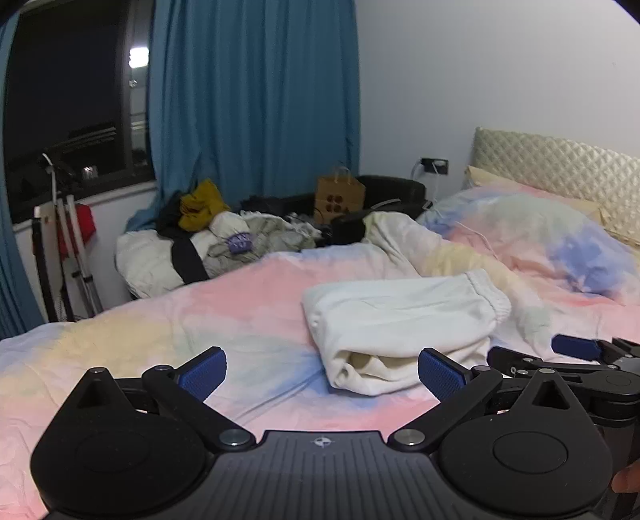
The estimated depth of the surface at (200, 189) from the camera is 1435 millimeters.
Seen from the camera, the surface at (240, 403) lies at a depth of 423 millimeters.
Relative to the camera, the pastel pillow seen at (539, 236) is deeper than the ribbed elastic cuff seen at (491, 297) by 199 millimeters.
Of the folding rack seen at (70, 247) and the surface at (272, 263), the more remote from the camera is the folding rack seen at (70, 247).
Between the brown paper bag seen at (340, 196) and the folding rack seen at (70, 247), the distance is 1574 millimeters.
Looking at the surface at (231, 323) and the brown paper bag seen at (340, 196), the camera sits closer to the surface at (231, 323).
